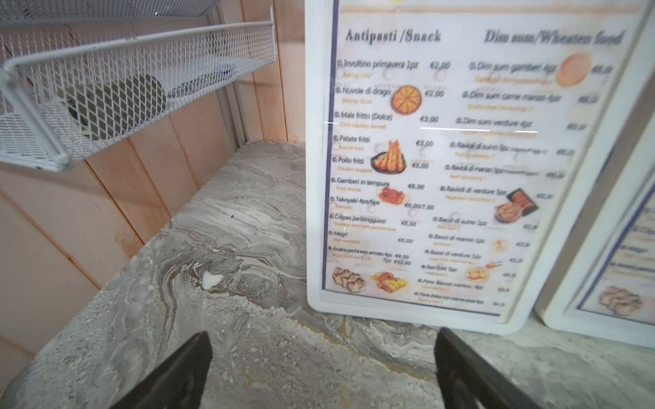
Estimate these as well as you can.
Question: I need the actual distance from the holder @ (314,176) to point (330,187), not the on-screen one. Use cm.
Answer: I'd say 1.2 centimetres.

Question: If you measured from the camera, how much farther would point (114,241) be than the holder @ (314,176) (cm)?
Answer: It's 13.4 centimetres deeper.

Question: Estimate how far from the lens point (144,155) is. Use cm.
Answer: 31.8 centimetres or so.

Question: Point (546,342) and point (459,191): distance (cm)?
Answer: Close to 13.8 centimetres.

Question: So how far away from us is point (330,187) in this picture (cm)?
Answer: Maybe 15.0 centimetres.

Question: 30 centimetres — is point (546,342) closer than that to the camera? (yes/no)
Answer: Yes.

